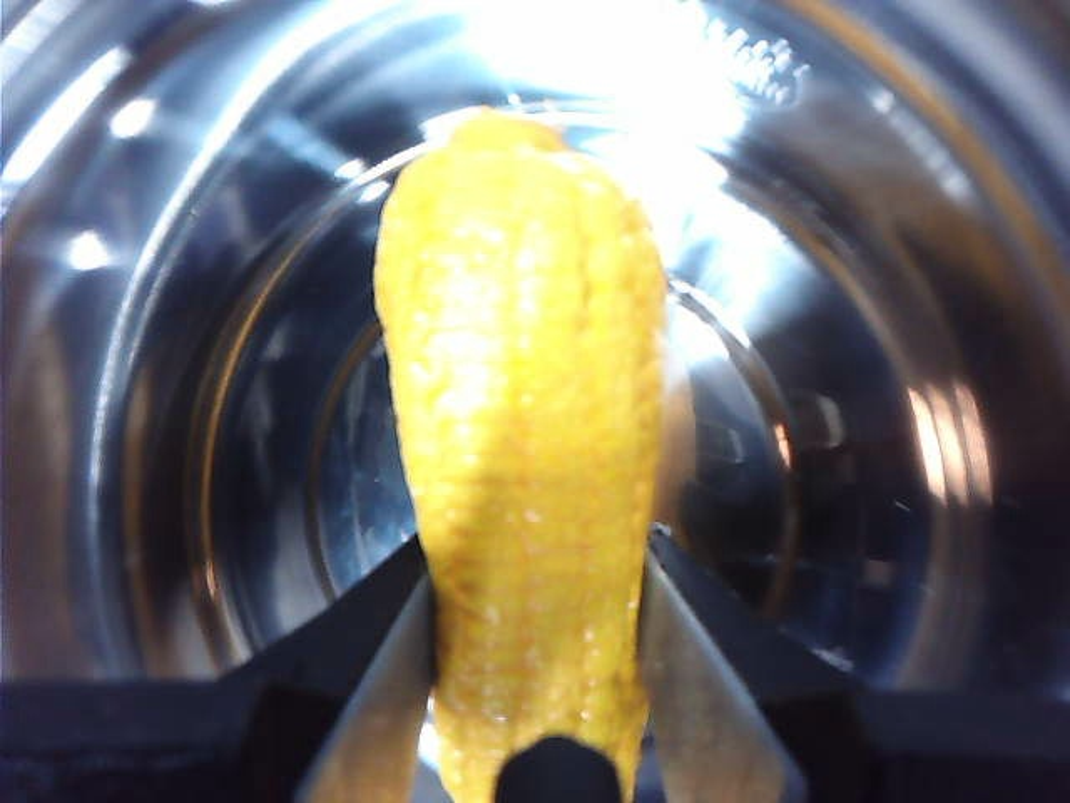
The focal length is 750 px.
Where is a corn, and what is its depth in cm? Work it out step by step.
Position in the image: (522, 454)
Endpoints: (402, 455), (659, 455)
Size in pixels = 659 − 402 = 257 px
True size ≈ 3.8 cm
Depth = focal length × true size / size in pixels = 750 × 3.8 / 257 = 11.1 cm
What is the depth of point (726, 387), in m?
0.175
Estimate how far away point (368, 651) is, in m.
0.084
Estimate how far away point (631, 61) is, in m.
0.140
